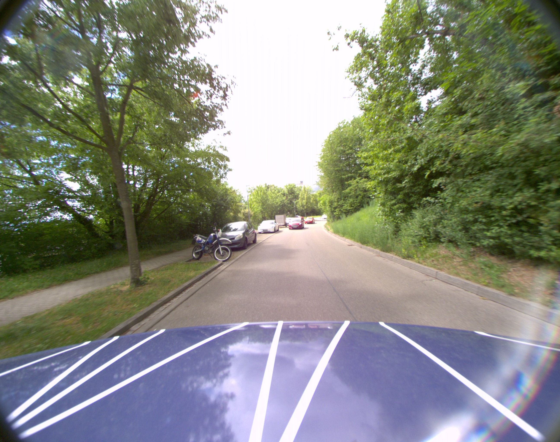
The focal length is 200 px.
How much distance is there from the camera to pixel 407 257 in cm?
617

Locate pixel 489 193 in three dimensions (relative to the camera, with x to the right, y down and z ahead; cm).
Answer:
(376, -53, 354)

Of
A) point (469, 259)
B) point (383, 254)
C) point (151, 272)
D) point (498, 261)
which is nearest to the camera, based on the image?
point (498, 261)

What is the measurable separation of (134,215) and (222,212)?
8599mm

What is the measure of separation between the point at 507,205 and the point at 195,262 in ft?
29.9

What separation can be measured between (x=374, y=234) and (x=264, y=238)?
1004 centimetres

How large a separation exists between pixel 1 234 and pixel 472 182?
16793 mm

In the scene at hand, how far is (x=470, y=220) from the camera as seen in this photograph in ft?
14.7

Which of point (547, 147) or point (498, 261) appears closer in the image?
point (547, 147)

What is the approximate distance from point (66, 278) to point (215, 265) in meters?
4.26

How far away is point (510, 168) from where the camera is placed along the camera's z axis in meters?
3.17

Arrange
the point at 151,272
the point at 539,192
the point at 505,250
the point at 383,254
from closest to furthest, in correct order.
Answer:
the point at 539,192, the point at 505,250, the point at 151,272, the point at 383,254

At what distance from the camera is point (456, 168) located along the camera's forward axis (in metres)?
4.61

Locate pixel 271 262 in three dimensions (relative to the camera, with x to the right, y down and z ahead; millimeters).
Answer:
(-364, 1551, 7737)

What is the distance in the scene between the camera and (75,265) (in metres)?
8.69

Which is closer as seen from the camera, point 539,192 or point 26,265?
point 539,192

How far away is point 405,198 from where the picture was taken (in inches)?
298

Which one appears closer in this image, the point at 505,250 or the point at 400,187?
the point at 505,250

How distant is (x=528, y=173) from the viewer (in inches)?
131

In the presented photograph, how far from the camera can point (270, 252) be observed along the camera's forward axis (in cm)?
1001

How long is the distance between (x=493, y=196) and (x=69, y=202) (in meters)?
12.6

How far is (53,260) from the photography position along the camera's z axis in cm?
970

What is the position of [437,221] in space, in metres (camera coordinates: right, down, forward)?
(4.62, -0.05, 5.81)
